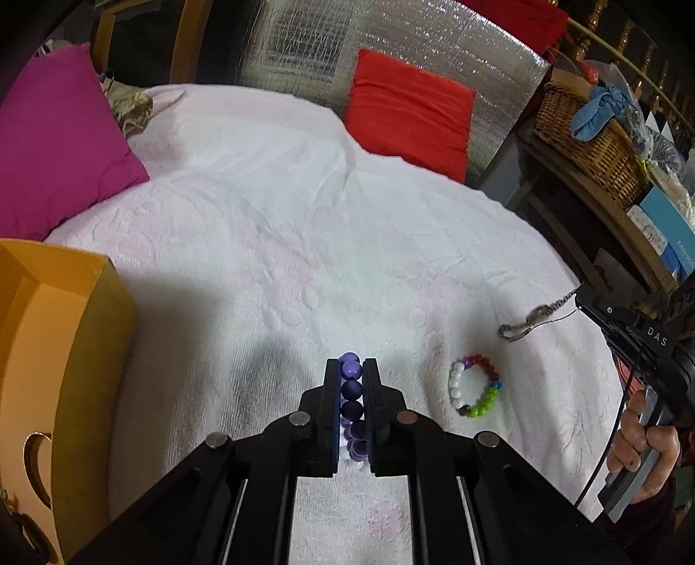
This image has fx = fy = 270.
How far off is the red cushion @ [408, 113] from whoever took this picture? approx. 600 mm
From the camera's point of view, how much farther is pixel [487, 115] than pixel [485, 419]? approx. 498 mm
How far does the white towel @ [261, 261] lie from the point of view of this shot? approx. 226 mm
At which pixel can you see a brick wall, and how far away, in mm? no brick wall in this image
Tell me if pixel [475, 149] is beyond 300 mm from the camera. yep
